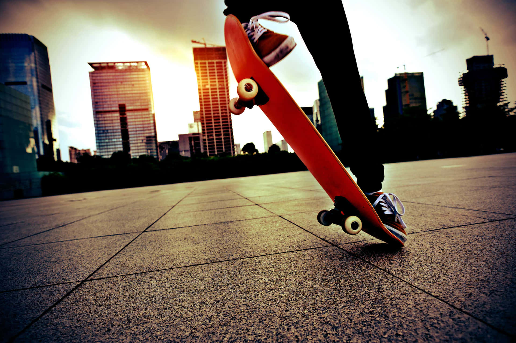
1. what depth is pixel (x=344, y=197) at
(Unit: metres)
0.775 metres
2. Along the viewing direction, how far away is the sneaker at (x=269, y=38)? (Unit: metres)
0.810 metres
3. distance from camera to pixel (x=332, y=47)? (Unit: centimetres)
78.4 centimetres
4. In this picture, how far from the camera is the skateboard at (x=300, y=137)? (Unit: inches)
32.8 inches
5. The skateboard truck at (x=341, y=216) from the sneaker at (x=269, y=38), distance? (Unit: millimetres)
542 millimetres
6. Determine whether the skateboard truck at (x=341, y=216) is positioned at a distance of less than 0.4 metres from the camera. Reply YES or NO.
NO
